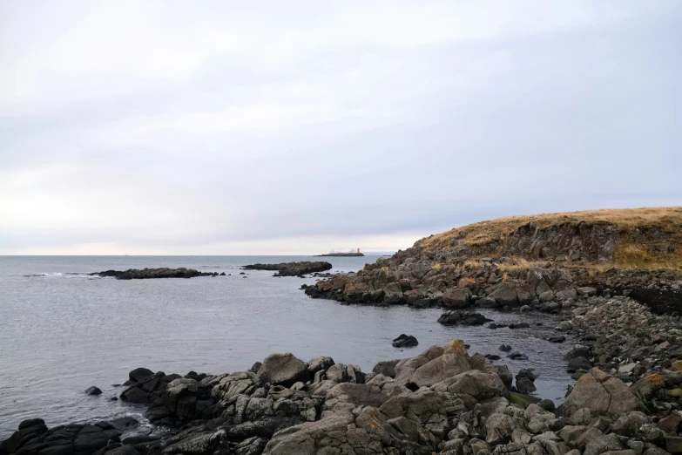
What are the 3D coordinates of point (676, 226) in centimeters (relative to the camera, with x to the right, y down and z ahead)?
(3435, -13, 4678)

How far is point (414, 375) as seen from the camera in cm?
1467

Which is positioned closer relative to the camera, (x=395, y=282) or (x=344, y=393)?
(x=344, y=393)

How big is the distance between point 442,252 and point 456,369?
149 ft

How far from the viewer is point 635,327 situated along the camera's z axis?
21500 millimetres

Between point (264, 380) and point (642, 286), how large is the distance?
101 feet

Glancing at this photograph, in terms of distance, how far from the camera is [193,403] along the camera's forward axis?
14000 millimetres

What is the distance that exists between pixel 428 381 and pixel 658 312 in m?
16.6

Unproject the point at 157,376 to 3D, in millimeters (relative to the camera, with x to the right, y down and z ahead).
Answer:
(-6841, 5528, 17000)

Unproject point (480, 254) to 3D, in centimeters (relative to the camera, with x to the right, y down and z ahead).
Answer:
(1693, 333, 5547)

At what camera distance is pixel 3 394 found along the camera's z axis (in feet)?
53.7

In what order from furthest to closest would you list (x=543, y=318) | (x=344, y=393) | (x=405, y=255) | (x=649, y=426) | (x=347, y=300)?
(x=405, y=255)
(x=347, y=300)
(x=543, y=318)
(x=344, y=393)
(x=649, y=426)

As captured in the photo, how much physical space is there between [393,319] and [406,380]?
19.4 meters

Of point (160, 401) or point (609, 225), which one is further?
point (609, 225)

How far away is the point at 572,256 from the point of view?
47.6 metres

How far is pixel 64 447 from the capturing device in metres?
11.3

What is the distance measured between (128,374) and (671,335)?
2215cm

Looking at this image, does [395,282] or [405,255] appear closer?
[395,282]

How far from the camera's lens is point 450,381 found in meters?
13.2

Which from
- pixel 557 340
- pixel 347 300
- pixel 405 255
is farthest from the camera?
pixel 405 255

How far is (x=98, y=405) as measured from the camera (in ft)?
49.8

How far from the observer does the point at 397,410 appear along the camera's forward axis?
11.6 m

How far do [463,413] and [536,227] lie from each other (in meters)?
46.7
